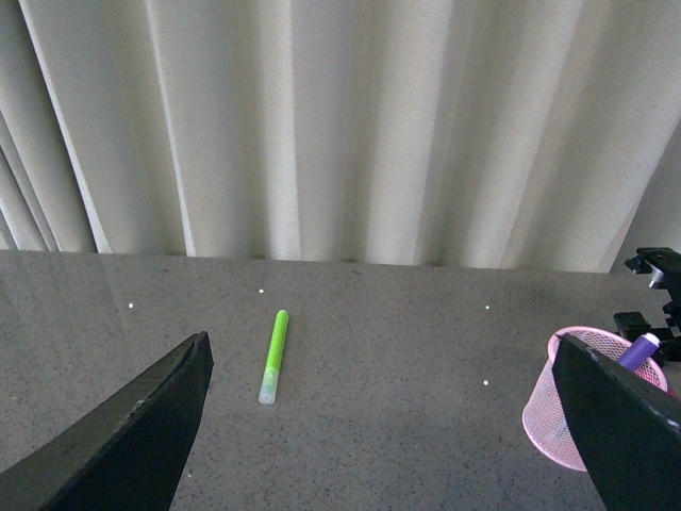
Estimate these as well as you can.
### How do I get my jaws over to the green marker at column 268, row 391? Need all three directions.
Left: 3.2 in, down: 10.3 in, forward: 9.1 in.

